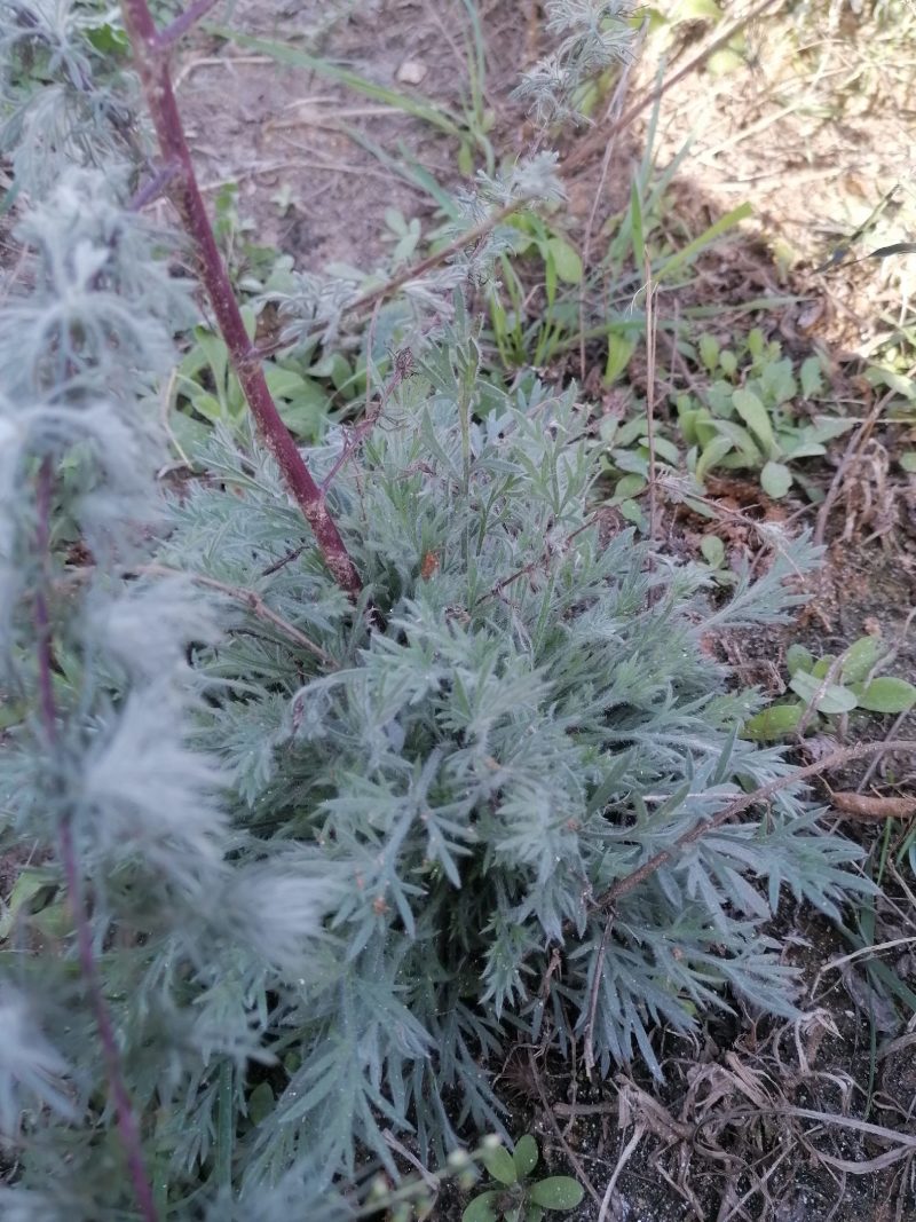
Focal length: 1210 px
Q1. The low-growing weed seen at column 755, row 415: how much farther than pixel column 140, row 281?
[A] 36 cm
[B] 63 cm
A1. [A] 36 cm

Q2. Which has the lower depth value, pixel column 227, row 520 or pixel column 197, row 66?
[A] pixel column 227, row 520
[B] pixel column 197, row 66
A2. [A] pixel column 227, row 520

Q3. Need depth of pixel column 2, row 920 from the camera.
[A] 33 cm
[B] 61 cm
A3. [B] 61 cm

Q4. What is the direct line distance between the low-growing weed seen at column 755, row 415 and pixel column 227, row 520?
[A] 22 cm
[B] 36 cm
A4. [B] 36 cm

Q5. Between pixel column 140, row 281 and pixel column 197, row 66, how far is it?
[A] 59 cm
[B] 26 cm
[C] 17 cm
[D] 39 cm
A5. [A] 59 cm

